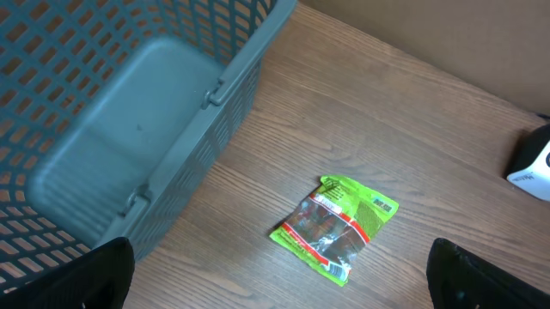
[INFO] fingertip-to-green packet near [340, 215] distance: 368mm.
